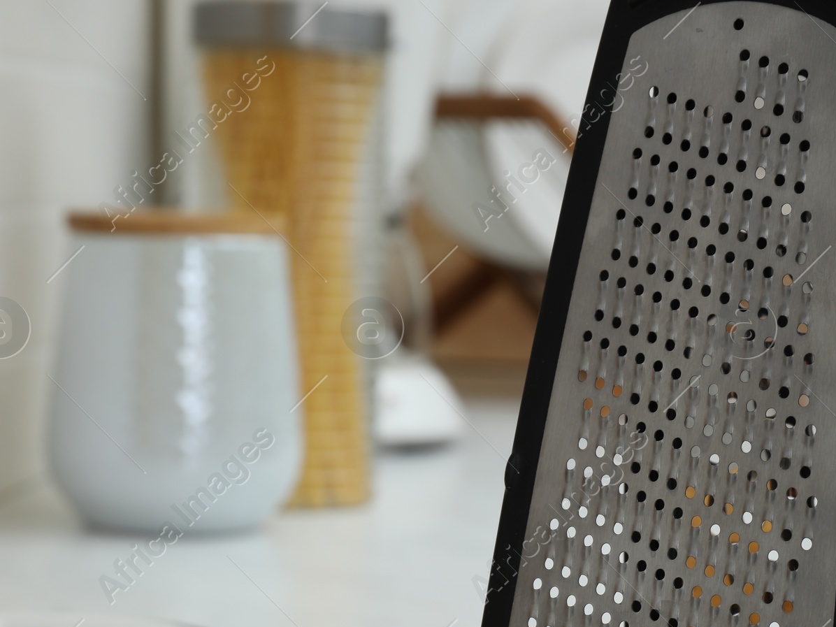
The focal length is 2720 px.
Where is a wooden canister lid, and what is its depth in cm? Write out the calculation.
Position in the image: (170, 221)
Edge pixels: (68, 219), (277, 225)
Apparent size = sqrt((277 - 68)^2 + (225 - 219)^2) = 209 px
Physical size: about 8.7 cm
Distance = focal length * physical size / apparent size = 2720 * 8.7 / 209 = 113.2 cm
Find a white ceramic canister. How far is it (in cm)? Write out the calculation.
Position in the image: (175, 372)
Edge pixels: (175, 211), (182, 533)
Apparent size = sqrt((182 - 175)^2 + (533 - 211)^2) = 322 px
Physical size: about 13.5 cm
Distance = focal length * physical size / apparent size = 2720 * 13.5 / 322 = 114.0 cm
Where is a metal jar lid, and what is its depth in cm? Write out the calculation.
Position in the image: (289, 25)
Edge pixels: (195, 18), (388, 33)
Apparent size = sqrt((388 - 195)^2 + (33 - 18)^2) = 194 px
Physical size: about 8.6 cm
Distance = focal length * physical size / apparent size = 2720 * 8.6 / 194 = 120.6 cm
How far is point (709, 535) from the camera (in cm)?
64.7
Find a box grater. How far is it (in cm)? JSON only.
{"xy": [753, 498], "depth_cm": 64.1}
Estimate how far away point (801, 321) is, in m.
0.633
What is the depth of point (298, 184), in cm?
125.8
